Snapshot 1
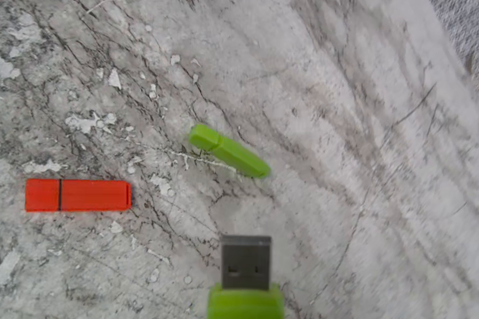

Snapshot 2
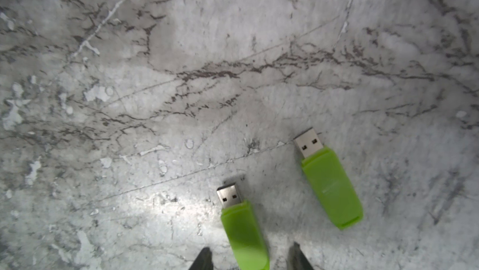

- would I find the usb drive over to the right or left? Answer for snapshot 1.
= left
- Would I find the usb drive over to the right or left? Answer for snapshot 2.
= right
